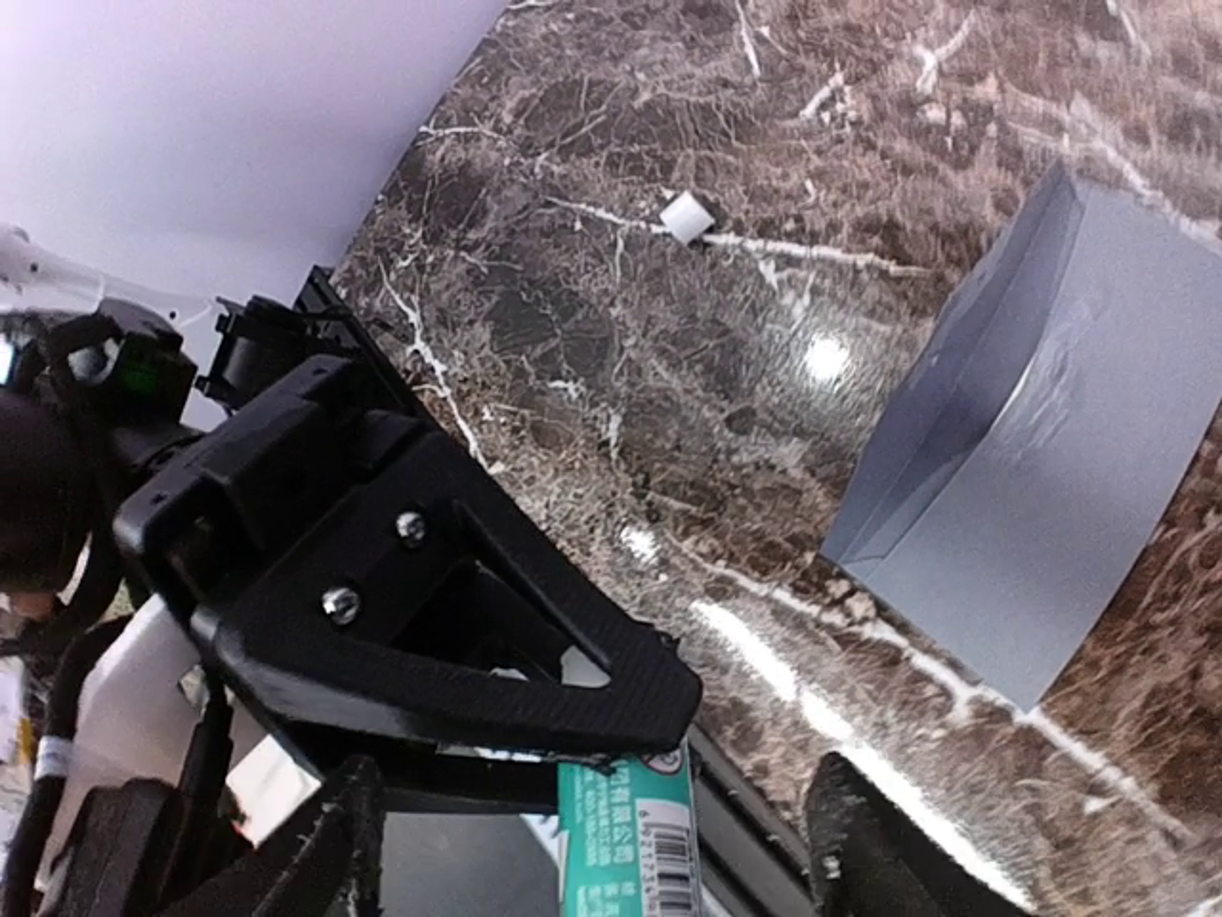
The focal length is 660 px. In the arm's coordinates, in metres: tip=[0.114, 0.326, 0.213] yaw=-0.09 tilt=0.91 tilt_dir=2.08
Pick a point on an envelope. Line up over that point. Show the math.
Envelope: pixel (1028, 453)
Spot straight below the gripper: (602, 790)
Gap right in the image: about 0.074 m
Gap up in the image: about 0.088 m
Image right, in the arm's axes = (cos(yaw), sin(yaw)) = (cos(-0.09), sin(-0.09)) = (0.996, -0.090)
Image up, in the arm's axes = (-sin(yaw), cos(yaw)) = (0.090, 0.996)
Move = gap right * image right + gap up * image up = 0.074 * (0.996, -0.090) + 0.088 * (0.090, 0.996) = (0.082, 0.081) m
Goal = tip + move = (0.114, 0.326) + (0.082, 0.081) = (0.196, 0.407) m
Length of the move = sqrt(0.082^2 + 0.081^2) = 0.115 m
Lined up before the move (within 0.02 m)? 0.115 >= 0.02, so no
